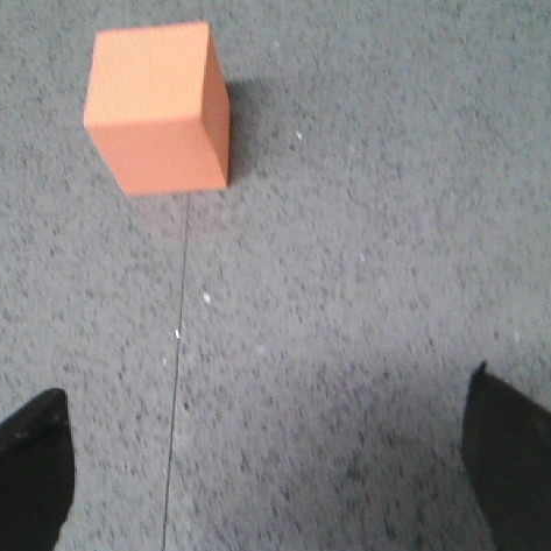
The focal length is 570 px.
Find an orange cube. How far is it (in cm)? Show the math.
Pixel: (159, 101)
Edges: (149, 28), (163, 192)
Apparent size = √((163 − 149)² + (192 − 28)²) = 165 px
Real size ≈ 8.6 cm
Depth = focal length × real size / apparent size = 570 × 8.6 / 165 = 29.7 cm
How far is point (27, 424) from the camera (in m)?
0.096
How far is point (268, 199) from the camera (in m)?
0.323
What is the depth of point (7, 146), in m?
0.361
